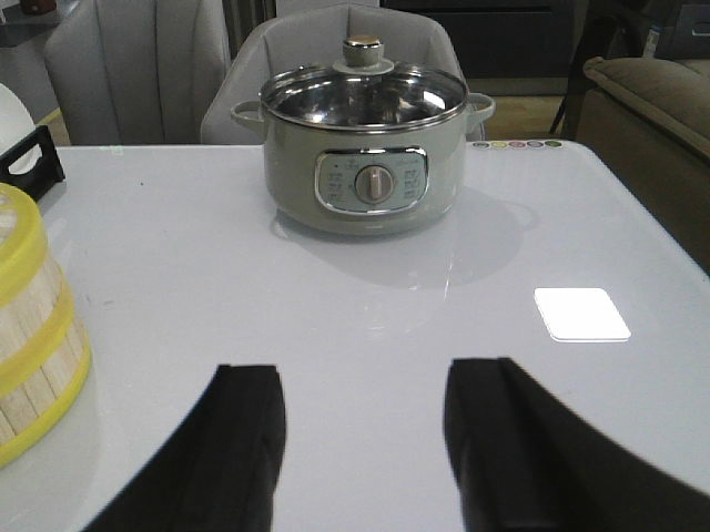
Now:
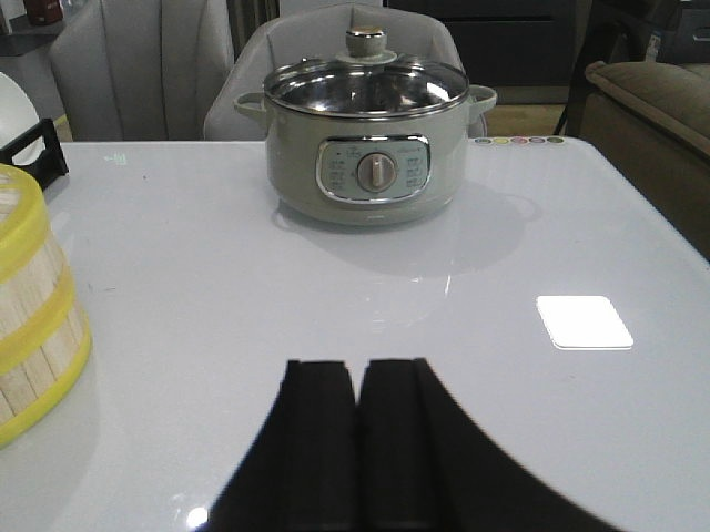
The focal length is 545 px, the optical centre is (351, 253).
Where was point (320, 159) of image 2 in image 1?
[317, 170]
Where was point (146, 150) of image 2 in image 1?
[143, 154]
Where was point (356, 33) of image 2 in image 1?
[353, 43]
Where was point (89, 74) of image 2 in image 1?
[84, 72]
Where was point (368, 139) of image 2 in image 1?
[366, 151]
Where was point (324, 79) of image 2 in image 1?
[321, 85]
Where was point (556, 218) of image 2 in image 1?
[553, 226]
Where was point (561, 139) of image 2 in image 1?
[559, 142]
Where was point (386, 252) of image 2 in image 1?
[384, 262]
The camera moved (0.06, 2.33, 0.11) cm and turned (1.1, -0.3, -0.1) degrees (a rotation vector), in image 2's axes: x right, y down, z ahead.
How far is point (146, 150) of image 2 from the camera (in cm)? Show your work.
Same point in image 1: (143, 154)
Lens distortion: small
With the camera's turn undone = (143, 154) rotated by (-1.1, 0.3, 0.1) degrees = (147, 165)
Parallax in y = 165 - 150 = 15 px
Pixels from centre = 165 - 253 = -88 px
Depth = (focal length * move down - pixels from centre * move ahead) / parallax = (545 * 2.33 - (-88) * 0.11) / 15 = (1269.85 - (-9.68)) / 15 = 1279.53 / 15 = 85.3 cm
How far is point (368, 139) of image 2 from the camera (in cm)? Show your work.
Same point in image 1: (366, 151)
Lens distortion: small
With the camera's turn undone = (366, 151) rotated by (-1.1, 0.3, 0.1) degrees = (369, 162)
Parallax in y = 162 - 139 = 23 px
Pixels from centre = 162 - 253 = -91 px
Depth = (focal length * move down - pixels from centre * move ahead) / parallax = (545 * 2.33 - (-91) * 0.11) / 23 = (1269.85 - (-10.01)) / 23 = 1279.86 / 23 = 55.6 cm
